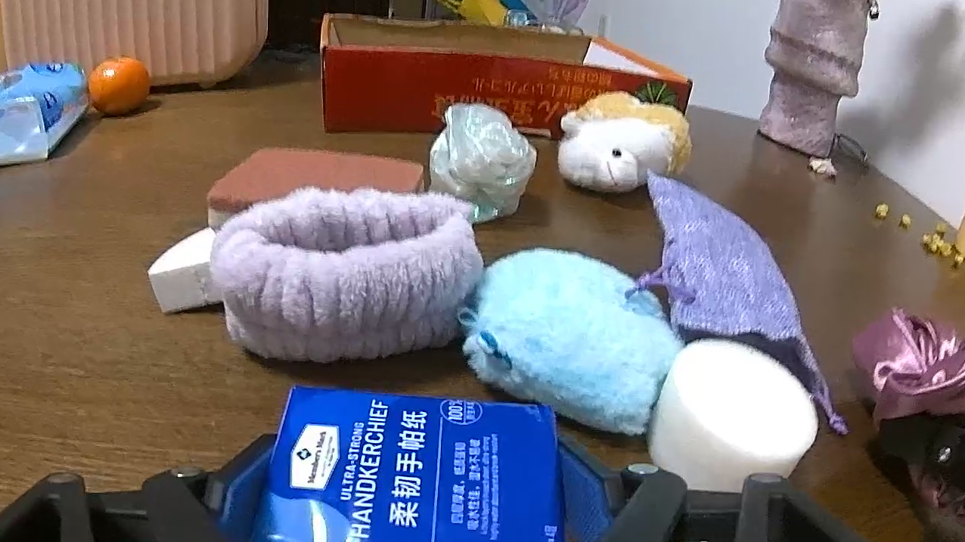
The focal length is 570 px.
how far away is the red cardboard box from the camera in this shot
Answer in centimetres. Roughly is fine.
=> 43
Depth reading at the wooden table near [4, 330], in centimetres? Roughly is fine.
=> 21
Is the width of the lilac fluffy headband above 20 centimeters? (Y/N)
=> N
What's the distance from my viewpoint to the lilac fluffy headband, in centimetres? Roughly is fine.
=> 18
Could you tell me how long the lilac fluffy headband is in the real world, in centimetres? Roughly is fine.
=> 9
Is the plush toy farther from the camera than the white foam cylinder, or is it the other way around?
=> plush toy
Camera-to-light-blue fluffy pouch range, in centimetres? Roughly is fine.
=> 19
